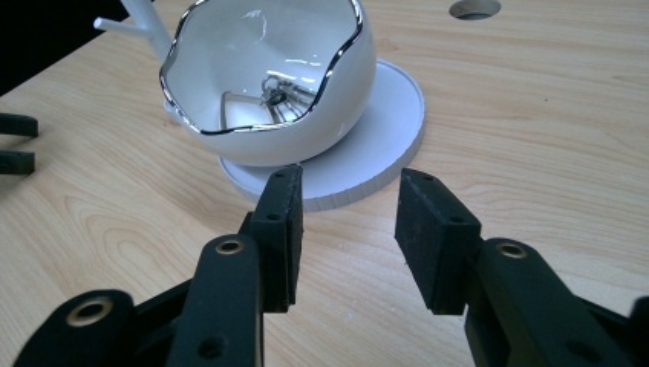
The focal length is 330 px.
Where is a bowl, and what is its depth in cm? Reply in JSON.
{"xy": [268, 68], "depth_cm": 26.2}
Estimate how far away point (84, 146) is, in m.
0.340
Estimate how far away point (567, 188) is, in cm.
19.5
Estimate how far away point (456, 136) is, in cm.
23.7
